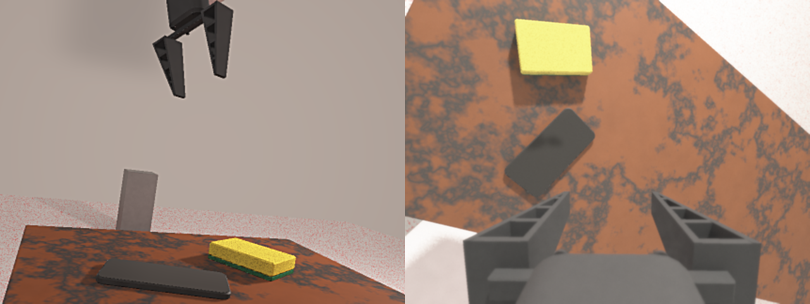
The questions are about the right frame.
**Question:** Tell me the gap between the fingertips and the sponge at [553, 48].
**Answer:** Roughly 271 millimetres

